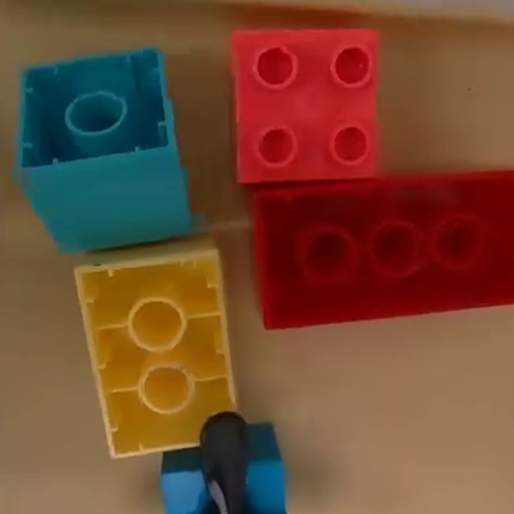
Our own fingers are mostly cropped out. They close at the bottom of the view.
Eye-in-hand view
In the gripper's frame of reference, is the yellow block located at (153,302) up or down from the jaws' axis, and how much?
0.4 in up.
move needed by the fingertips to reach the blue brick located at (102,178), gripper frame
1.2 in to the left, 1.7 in up, 1.7 in forward.
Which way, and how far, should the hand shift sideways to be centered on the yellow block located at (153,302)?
0.9 in to the left.
